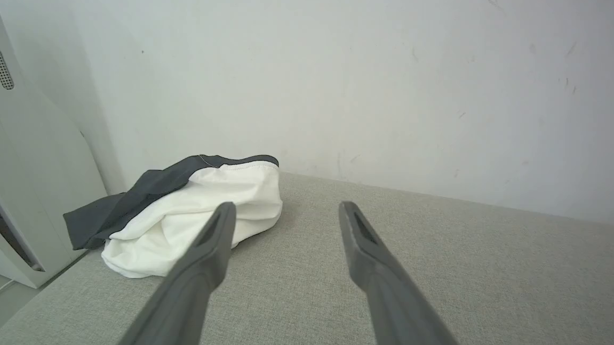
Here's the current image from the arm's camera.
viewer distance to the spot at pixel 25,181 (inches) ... 23.3
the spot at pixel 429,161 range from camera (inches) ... 24.1
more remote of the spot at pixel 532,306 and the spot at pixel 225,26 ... spot at pixel 225,26
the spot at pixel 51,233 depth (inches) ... 27.0
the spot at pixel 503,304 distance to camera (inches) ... 10.1
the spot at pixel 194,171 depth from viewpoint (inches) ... 12.2
